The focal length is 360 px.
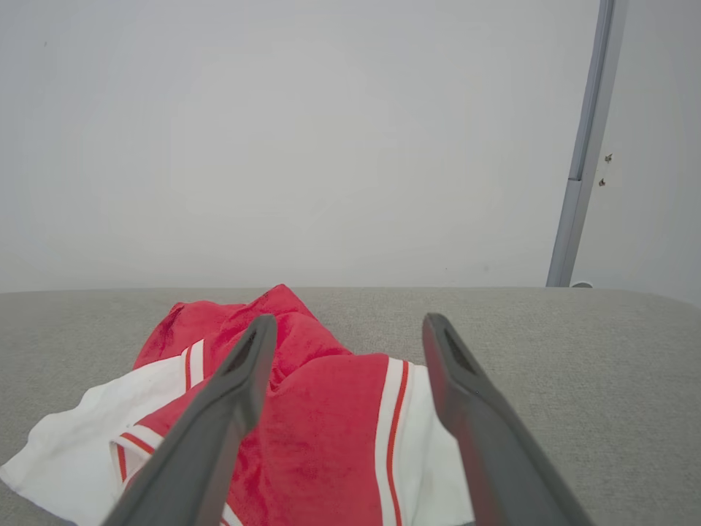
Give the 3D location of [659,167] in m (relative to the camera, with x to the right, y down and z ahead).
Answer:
(0.473, -0.146, 0.550)

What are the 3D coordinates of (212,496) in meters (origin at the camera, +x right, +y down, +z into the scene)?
(-0.025, 0.042, 0.064)

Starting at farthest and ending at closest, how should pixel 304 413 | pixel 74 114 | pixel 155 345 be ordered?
pixel 74 114, pixel 155 345, pixel 304 413

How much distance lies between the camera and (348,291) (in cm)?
44.3

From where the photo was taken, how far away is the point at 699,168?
546mm

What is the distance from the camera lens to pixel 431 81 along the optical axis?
490 mm

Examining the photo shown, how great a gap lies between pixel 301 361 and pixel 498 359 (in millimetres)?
176

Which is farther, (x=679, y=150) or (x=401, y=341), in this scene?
(x=679, y=150)

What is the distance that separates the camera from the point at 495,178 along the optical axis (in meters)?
0.538

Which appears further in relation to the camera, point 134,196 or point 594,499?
point 134,196

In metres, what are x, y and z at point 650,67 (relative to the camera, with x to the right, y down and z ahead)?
(0.420, -0.274, 0.497)

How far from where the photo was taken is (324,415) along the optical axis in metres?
0.197

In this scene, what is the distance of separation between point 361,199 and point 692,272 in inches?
22.95

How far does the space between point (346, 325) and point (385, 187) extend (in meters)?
0.259

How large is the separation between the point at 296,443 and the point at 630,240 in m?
0.651

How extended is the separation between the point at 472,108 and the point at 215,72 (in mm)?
361

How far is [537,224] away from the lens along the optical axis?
22.13 inches

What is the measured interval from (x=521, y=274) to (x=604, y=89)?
0.949ft

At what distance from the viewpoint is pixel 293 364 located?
0.244 metres

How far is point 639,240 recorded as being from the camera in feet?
1.957

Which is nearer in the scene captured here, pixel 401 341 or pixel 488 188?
pixel 401 341

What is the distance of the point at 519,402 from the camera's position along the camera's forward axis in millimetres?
270

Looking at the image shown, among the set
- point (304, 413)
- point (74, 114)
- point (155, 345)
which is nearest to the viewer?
point (304, 413)
